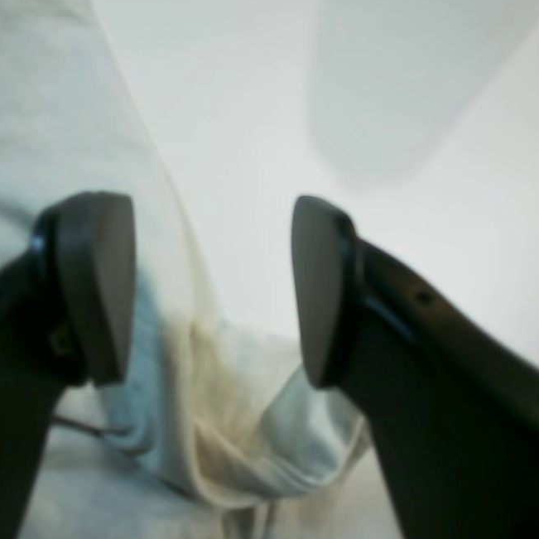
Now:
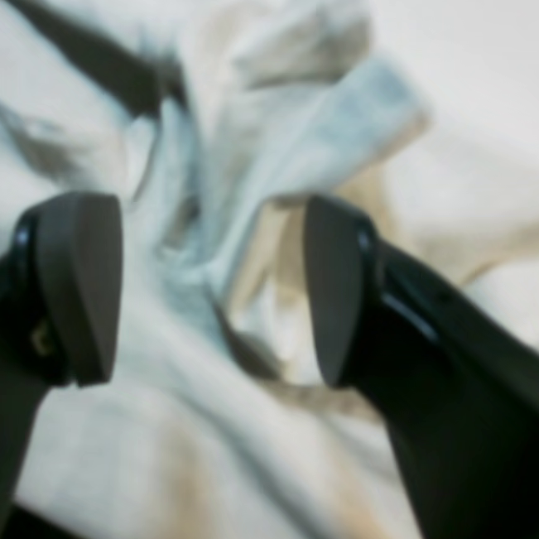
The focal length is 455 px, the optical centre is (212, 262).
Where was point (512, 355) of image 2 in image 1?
on the gripper
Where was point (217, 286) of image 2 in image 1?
out of view
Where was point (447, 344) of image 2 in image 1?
on the gripper
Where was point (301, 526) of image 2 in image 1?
out of view
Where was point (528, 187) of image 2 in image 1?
[152, 230]
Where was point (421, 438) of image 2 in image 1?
on the gripper
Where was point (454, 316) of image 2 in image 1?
on the gripper
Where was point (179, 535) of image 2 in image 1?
out of view
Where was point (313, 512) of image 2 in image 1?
out of view
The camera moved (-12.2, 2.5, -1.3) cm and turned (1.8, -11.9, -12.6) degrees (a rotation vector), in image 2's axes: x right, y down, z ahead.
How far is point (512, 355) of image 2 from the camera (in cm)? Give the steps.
Match in image 1: it moves with the camera, so can't triangulate
Estimated depth: about 6.4 cm
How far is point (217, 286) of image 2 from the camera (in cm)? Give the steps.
Match in image 1: out of view, so can't triangulate
Estimated depth: about 17.9 cm
